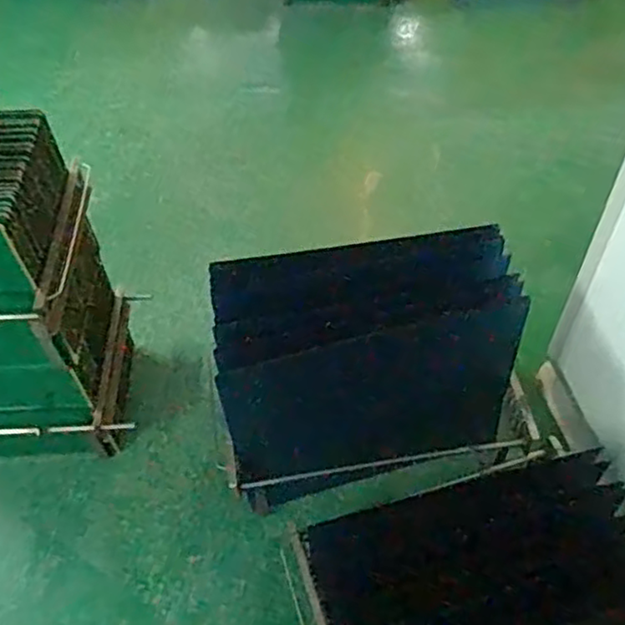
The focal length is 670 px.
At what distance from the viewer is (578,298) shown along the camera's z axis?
162.8cm

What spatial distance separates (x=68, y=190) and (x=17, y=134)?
0.661 feet

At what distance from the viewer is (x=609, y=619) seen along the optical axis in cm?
133.6

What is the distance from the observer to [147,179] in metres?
2.531

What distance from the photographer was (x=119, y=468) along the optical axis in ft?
5.831

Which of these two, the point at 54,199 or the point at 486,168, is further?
the point at 486,168

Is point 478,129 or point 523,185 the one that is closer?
point 523,185

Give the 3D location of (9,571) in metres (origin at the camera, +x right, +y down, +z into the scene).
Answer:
(-0.731, 0.624, 1.619)

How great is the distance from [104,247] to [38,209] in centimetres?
88.0

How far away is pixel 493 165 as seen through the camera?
8.284 ft

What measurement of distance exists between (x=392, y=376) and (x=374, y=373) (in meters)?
0.042

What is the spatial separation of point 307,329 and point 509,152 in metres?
1.420

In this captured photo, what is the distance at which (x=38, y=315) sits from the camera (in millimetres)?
1232

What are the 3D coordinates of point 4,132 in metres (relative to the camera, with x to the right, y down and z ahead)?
(-0.565, -0.331, 1.237)

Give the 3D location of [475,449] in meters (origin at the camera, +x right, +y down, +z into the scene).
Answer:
(0.391, 0.329, 1.601)

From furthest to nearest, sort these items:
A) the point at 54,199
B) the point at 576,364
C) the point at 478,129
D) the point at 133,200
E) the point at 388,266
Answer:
the point at 478,129
the point at 133,200
the point at 576,364
the point at 388,266
the point at 54,199

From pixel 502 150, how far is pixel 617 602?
5.690 ft

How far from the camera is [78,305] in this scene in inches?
60.71

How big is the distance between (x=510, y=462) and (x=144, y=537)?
0.904m

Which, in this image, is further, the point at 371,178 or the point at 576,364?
the point at 371,178

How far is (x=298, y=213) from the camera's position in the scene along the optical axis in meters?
2.454

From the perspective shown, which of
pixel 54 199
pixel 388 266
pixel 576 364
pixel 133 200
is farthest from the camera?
pixel 133 200

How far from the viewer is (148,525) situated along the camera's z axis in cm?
166.2
